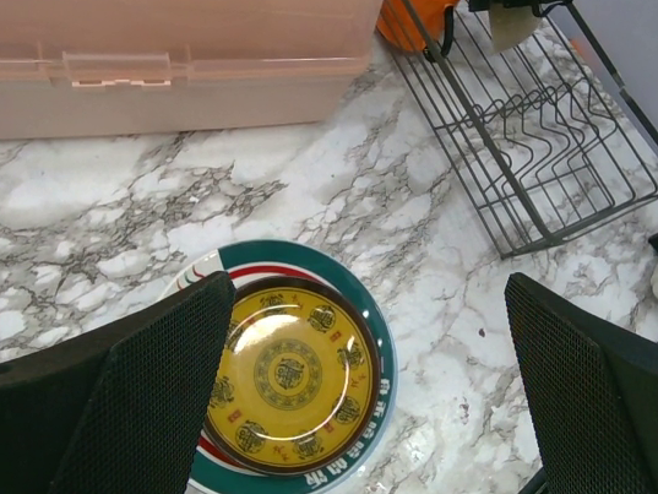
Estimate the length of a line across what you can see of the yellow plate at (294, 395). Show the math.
Physical size ≈ 14.8 cm
Opposite edges: (274, 474), (321, 285)
Size in the image = √((321 - 274)² + (474 - 285)²) = 195 px
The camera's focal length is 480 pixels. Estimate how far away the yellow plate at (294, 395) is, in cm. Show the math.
Distance from the camera = focal length · physical size / size in the image = 480 · 14.8 / 195 = 36.4 cm
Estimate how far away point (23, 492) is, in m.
0.068
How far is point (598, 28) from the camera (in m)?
0.758
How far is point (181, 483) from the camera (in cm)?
11.3
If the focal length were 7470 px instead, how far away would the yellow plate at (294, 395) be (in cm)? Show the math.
Distance from the camera = focal length · physical size / size in the image = 7470 · 14.8 / 195 = 567.0 cm
